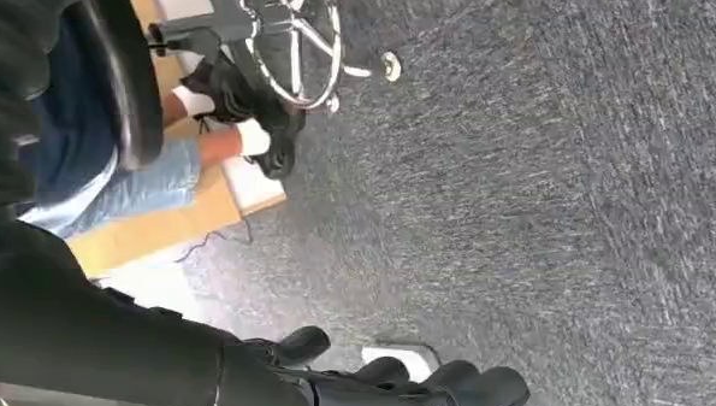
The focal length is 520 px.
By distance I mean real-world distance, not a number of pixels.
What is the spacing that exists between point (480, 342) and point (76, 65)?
0.613 metres

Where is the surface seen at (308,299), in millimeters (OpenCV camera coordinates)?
(-104, 207, 1114)

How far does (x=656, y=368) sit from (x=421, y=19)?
472 mm

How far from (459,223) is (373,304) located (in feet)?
0.984

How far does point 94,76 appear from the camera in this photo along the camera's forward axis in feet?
1.921

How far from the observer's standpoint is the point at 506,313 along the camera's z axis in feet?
2.229

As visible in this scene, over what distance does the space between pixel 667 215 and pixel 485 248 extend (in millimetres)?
238

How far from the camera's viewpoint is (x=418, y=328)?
2.780ft

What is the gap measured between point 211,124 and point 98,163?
34.1 centimetres

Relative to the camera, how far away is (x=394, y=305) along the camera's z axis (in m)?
0.876

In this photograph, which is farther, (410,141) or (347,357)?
(347,357)

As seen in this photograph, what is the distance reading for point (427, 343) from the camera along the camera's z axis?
0.842m

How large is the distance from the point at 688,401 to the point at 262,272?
935 millimetres

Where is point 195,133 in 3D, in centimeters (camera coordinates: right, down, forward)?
(-28.6, -12.3, 95.1)

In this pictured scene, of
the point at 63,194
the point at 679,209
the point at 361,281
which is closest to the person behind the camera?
the point at 679,209

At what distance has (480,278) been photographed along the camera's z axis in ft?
2.280

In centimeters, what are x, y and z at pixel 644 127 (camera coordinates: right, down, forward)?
(26.2, -7.0, 46.4)

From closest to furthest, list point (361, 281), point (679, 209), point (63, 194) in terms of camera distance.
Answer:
point (679, 209), point (63, 194), point (361, 281)

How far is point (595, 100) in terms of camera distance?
49.3cm

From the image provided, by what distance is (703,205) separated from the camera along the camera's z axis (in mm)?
446

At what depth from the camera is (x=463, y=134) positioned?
0.632 meters

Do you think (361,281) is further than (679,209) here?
Yes

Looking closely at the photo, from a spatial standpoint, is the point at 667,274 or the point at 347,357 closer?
the point at 667,274
